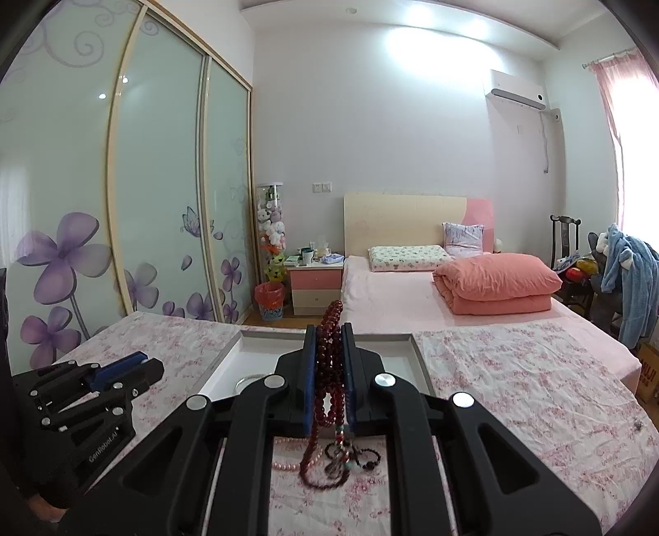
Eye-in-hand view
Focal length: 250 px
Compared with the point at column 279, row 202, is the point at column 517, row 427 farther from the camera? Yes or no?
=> No.
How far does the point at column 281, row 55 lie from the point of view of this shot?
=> 195cm.
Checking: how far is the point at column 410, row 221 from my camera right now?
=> 222cm.
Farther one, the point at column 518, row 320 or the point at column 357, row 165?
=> The point at column 357, row 165.
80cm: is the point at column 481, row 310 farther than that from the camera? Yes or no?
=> Yes.
